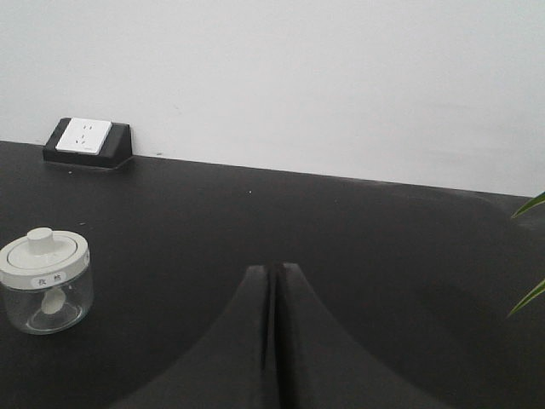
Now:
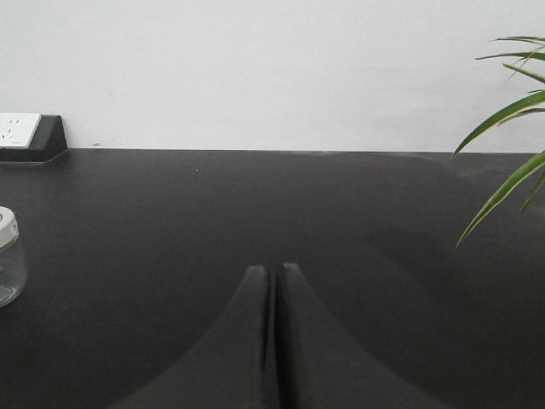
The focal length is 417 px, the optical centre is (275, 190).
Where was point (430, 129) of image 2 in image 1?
[492, 170]
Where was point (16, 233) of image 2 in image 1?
[88, 262]
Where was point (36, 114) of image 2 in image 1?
[107, 122]
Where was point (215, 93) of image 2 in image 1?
[276, 115]
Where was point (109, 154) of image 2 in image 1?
[170, 165]
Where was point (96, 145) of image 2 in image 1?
[159, 154]
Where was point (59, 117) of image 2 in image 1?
[127, 126]
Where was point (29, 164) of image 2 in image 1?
[97, 169]
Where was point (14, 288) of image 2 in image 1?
[80, 307]
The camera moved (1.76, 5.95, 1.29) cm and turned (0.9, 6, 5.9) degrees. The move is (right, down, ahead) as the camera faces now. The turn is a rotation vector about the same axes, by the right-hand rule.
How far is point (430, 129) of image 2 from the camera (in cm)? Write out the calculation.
Same point in image 1: (492, 170)
Lens distortion: small
Without the rotation = (492, 170) rotated by (-0.9, -6, -5.9) degrees = (436, 158)
Parallax in y = 158 - 129 = 29 px
Pixels from centre = 158 - 190 = -32 px
Depth = (focal length * move down - pixels from centre * move ahead) / parallax = (417 * 5.95 - (-32) * 1.29) / 29 = (2481.15 - (-41.28)) / 29 = 2522.43 / 29 = 87.0 cm
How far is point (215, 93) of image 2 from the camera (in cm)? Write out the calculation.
Same point in image 1: (276, 115)
Lens distortion: small
Without the rotation = (276, 115) rotated by (-0.9, -6, -5.9) degrees = (225, 124)
Parallax in y = 124 - 93 = 31 px
Pixels from centre = 124 - 190 = -66 px
Depth = (focal length * move down - pixels from centre * move ahead) / parallax = (417 * 5.95 - (-66) * 1.29) / 31 = (2481.15 - (-85.14)) / 31 = 2566.29 / 31 = 82.8 cm
